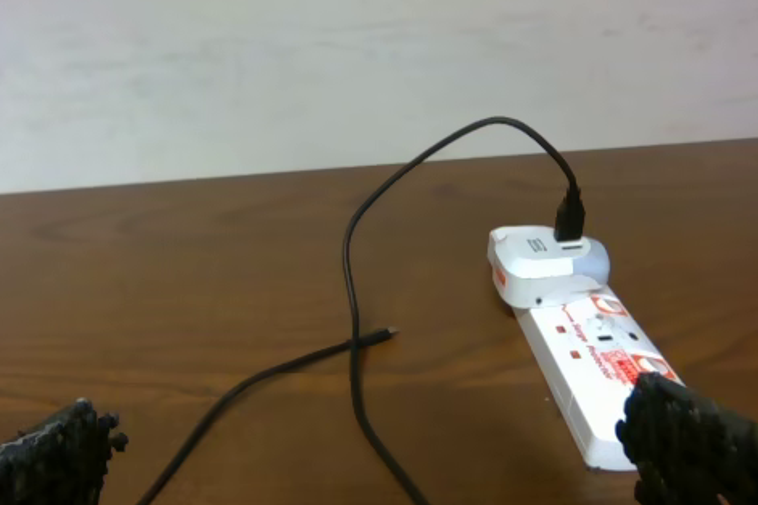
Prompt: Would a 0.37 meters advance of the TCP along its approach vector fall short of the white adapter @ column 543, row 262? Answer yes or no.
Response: No

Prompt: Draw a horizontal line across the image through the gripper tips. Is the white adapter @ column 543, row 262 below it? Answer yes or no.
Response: No

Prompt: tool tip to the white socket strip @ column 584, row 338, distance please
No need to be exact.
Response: 0.25 meters

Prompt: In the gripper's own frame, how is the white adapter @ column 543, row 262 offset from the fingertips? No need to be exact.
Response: 0.12 meters to the right, then 0.07 meters down, then 0.22 meters forward

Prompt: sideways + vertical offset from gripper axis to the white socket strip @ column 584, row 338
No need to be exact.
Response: 0.14 meters to the right, then 0.10 meters down

